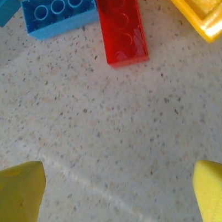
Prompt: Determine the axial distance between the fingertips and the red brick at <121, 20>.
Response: That'd be 10.6 centimeters.

